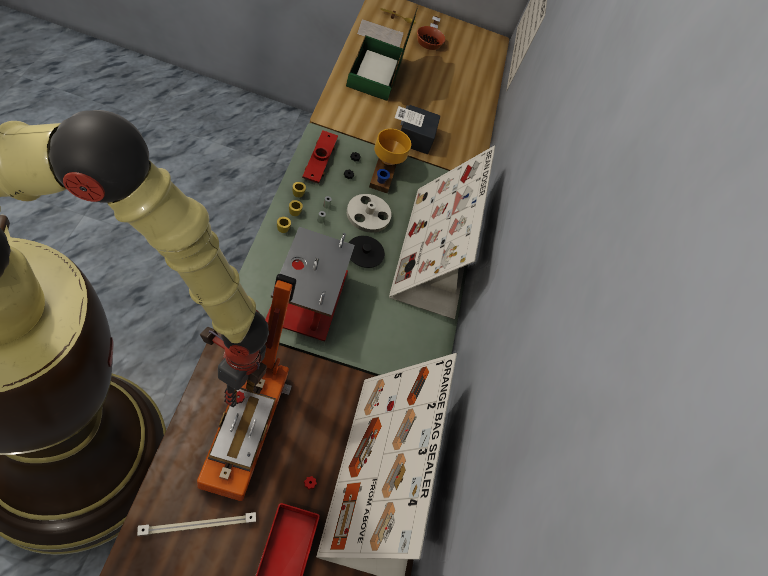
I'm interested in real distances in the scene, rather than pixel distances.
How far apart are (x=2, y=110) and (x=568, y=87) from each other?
2.42m

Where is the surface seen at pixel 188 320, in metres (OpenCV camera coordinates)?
(-0.741, 0.123, 2.261)

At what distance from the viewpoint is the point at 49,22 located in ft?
9.55

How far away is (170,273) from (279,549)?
1408 mm

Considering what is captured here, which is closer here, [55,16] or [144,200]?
[144,200]

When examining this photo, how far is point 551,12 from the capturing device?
1.79 metres

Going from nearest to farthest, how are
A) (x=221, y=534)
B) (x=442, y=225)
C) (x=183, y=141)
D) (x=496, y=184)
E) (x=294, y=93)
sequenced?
(x=221, y=534), (x=442, y=225), (x=496, y=184), (x=183, y=141), (x=294, y=93)

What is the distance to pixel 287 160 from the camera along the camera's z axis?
2.80m

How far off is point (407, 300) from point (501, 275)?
347 mm

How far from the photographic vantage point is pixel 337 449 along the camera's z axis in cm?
137.9

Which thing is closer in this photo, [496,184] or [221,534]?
[221,534]

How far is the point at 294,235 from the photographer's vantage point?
1670 mm

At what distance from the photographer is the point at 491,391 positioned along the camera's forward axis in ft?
3.79

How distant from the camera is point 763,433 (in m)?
0.45

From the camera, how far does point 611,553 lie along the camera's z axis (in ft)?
1.96

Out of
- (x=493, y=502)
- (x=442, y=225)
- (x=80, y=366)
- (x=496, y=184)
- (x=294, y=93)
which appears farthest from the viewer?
(x=294, y=93)

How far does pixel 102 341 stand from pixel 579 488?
968mm

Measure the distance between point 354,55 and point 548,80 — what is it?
0.86m

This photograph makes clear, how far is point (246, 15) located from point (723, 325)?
8.557ft

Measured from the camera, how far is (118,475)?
5.624ft

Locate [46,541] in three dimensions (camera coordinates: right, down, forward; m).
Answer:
(-0.940, 0.706, 1.662)

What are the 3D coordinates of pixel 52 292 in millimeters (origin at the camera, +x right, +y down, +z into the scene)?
(-635, 9, 1142)
